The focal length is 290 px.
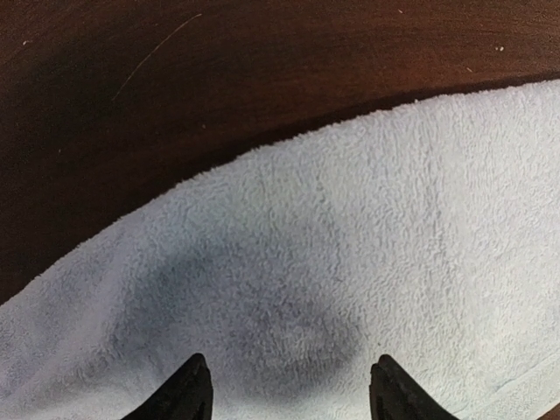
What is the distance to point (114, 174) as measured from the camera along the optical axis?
0.110 metres

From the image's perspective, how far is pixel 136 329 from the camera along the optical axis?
11.0cm

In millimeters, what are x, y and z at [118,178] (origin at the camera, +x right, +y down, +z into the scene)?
(-71, -17, 110)

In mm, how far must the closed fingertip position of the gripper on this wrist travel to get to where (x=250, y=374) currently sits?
25

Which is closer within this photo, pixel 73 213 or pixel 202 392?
pixel 202 392

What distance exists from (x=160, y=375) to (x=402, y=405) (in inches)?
3.94

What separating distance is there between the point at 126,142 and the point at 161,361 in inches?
3.75

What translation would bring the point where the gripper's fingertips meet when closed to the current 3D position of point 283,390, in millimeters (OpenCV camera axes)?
(-3, 19, 15)

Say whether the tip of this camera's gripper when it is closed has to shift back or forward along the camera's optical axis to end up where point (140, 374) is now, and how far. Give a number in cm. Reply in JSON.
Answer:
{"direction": "forward", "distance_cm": 1.7}

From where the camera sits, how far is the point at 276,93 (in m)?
0.106

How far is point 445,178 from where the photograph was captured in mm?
101

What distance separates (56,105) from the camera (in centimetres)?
10.9

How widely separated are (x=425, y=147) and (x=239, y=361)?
0.111 meters

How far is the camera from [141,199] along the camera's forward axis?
11.0 centimetres

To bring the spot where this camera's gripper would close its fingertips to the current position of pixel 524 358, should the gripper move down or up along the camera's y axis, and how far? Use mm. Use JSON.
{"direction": "down", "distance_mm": 18}

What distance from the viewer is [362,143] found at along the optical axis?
0.100 metres

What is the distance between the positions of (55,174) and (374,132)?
144 millimetres

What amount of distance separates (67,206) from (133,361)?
78 mm

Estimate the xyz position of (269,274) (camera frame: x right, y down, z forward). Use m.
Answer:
(-0.006, 0.020, 0.107)

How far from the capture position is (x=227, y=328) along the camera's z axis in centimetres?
10.8

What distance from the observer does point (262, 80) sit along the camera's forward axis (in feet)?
0.347

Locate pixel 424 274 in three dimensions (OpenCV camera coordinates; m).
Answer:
(0.053, 0.021, 0.103)

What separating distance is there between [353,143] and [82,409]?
192mm

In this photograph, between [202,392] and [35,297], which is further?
[35,297]
